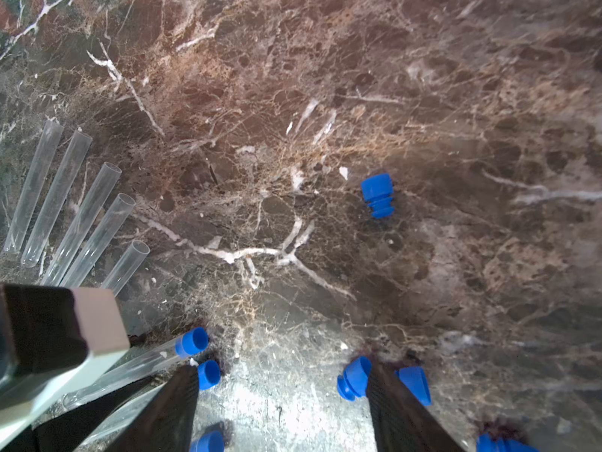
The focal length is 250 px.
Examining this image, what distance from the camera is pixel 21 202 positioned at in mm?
265

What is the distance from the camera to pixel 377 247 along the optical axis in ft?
0.49

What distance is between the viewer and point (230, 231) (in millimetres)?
180

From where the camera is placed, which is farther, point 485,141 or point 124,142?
point 124,142

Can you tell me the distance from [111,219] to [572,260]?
31.0 centimetres

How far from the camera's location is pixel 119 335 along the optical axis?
0.325ft

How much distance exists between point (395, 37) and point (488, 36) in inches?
1.83

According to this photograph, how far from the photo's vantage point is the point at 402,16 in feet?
0.53

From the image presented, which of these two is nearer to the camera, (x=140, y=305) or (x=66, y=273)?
(x=140, y=305)

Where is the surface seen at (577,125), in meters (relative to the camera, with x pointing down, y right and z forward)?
(-0.043, 0.126, 0.130)

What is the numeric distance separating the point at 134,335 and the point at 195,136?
0.16 meters

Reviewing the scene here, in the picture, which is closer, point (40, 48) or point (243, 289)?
point (243, 289)

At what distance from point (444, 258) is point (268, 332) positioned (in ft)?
0.36

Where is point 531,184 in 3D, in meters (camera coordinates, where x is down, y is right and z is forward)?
(-0.019, 0.109, 0.132)

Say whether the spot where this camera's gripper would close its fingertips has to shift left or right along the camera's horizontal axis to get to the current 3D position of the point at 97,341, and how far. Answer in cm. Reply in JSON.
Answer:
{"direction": "left", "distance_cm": 7.2}

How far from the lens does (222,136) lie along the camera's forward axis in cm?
19.3

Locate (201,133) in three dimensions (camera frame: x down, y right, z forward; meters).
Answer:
(-0.070, -0.081, 0.200)

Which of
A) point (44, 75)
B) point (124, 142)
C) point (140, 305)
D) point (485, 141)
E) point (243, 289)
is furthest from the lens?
point (44, 75)

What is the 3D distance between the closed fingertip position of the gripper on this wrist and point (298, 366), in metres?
0.07

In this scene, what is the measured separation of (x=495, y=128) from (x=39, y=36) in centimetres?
50.1

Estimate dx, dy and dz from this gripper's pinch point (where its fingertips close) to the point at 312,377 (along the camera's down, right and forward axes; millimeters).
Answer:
(32, 14, 57)

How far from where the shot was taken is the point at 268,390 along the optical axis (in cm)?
15.8

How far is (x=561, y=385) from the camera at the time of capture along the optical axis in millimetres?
120

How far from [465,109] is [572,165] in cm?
5.1

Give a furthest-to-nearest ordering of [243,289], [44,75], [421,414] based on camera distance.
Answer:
[44,75] → [243,289] → [421,414]

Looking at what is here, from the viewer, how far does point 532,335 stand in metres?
0.12

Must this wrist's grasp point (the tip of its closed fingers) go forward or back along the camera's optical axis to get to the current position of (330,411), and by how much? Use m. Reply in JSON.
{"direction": "forward", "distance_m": 0.052}
